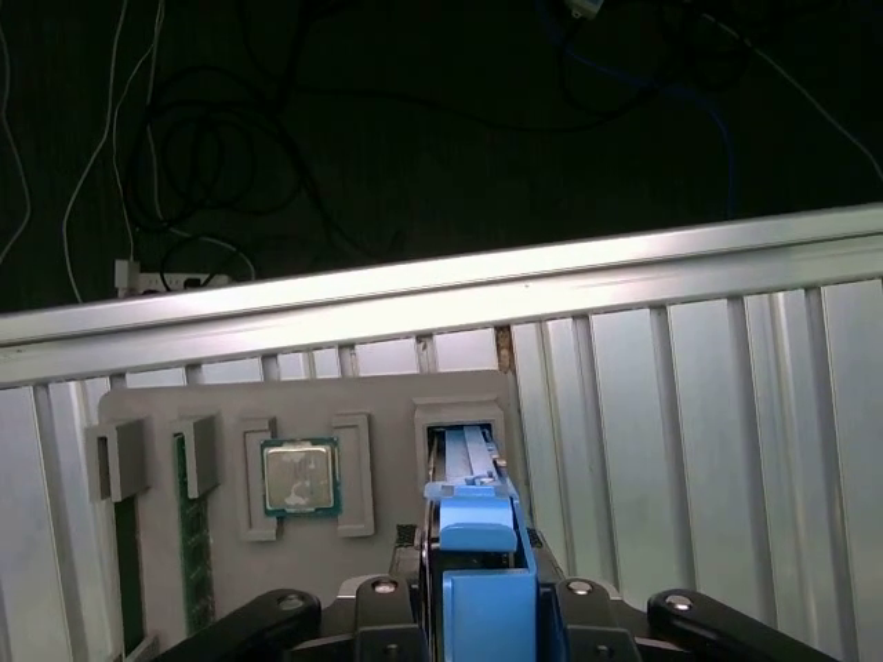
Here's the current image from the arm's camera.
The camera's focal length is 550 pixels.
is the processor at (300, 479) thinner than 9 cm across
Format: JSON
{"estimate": true}
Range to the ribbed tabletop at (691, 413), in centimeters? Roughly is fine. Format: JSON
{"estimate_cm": 28}
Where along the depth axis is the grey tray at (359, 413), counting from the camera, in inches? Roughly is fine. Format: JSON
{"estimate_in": 11}
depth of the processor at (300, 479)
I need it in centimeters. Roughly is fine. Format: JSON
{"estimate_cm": 26}
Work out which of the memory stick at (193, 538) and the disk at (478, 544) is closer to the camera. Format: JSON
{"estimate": "disk"}
